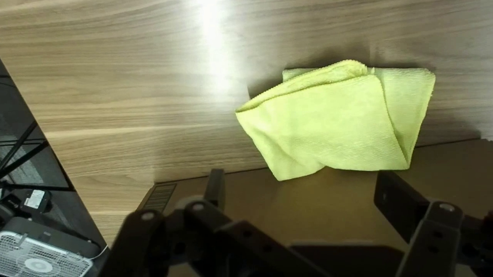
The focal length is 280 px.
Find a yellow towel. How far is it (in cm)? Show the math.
Location: (336, 119)
Opposite edges: (242, 126), (425, 110)
Apparent size = √((425 - 242)² + (126 - 110)²) = 184 px
True size ≈ 20.6 cm
Distance from the camera = focal length × true size / apparent size = 280 × 20.6 / 184 = 31.3 cm
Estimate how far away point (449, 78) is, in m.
0.314
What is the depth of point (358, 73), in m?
0.296
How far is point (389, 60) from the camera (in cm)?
31.3
